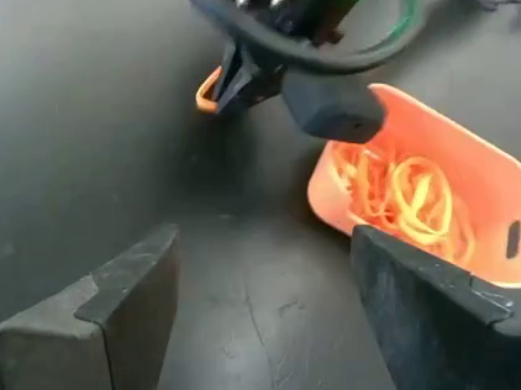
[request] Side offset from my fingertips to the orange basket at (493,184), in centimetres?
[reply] Right: 18.9 centimetres.
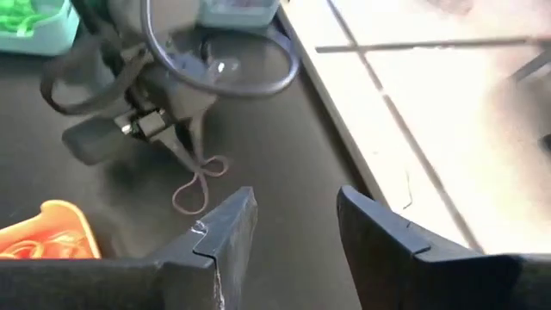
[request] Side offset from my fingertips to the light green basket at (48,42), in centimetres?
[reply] Left: 29.4 centimetres.
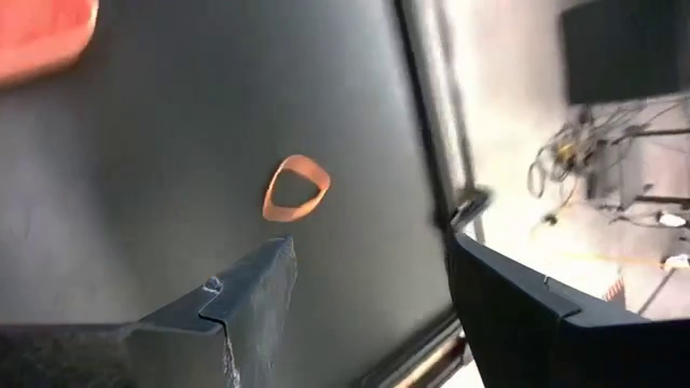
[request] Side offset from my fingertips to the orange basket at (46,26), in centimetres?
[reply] Left: 19.9 centimetres.
